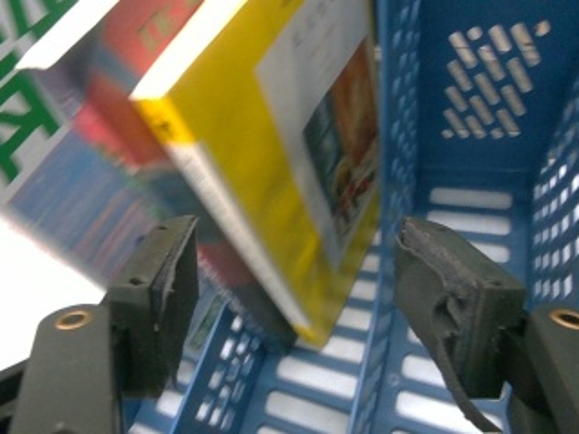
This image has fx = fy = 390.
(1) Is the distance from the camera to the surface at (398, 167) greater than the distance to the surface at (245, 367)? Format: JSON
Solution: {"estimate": false}
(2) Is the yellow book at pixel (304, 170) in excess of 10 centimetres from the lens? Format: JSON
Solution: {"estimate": true}
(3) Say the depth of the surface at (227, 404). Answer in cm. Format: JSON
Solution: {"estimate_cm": 24.0}
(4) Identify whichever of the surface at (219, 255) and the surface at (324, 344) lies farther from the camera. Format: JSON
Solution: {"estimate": "surface at (324, 344)"}
